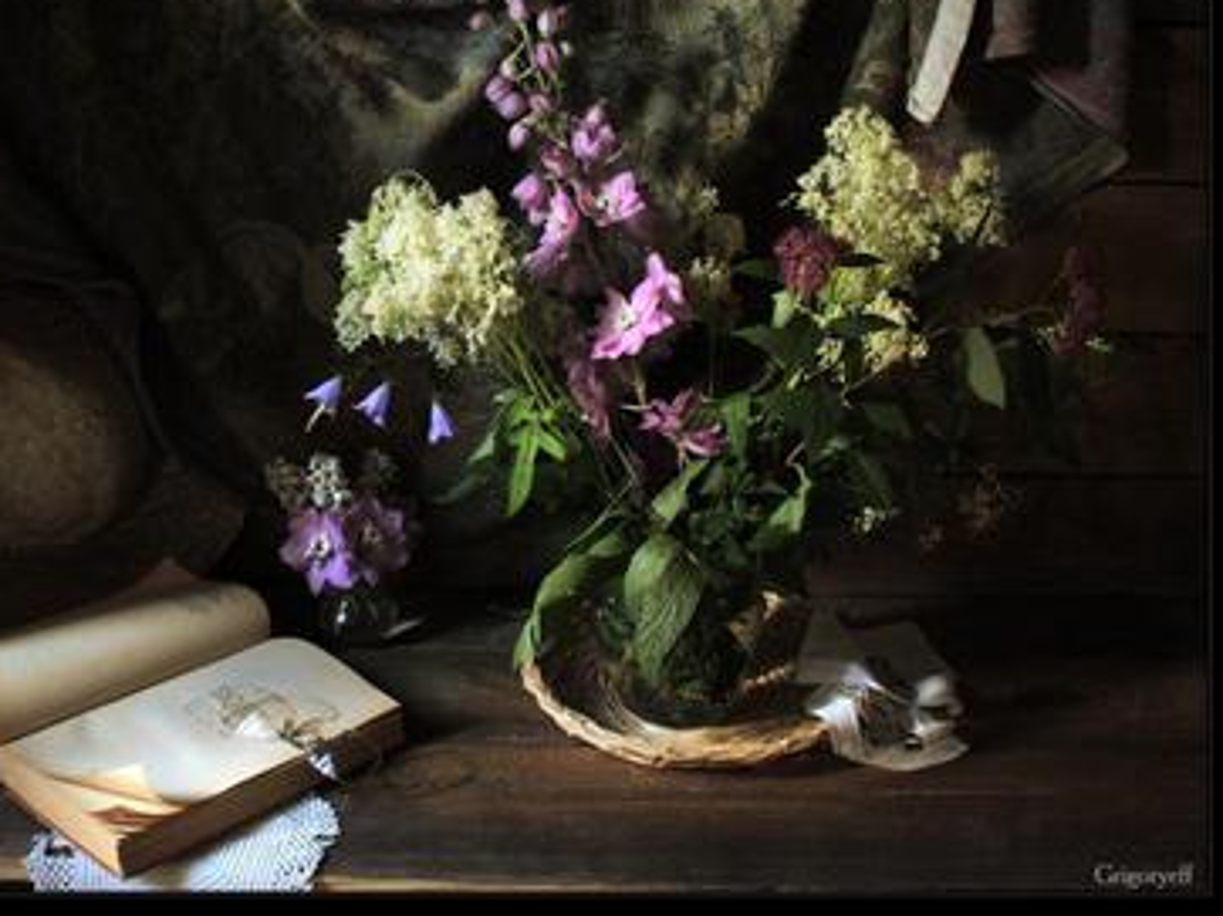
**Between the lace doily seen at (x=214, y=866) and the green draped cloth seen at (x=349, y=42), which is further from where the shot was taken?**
the green draped cloth

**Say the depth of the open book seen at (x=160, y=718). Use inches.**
about 56.8 inches

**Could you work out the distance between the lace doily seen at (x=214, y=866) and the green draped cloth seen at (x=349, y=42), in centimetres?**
about 62.6 centimetres

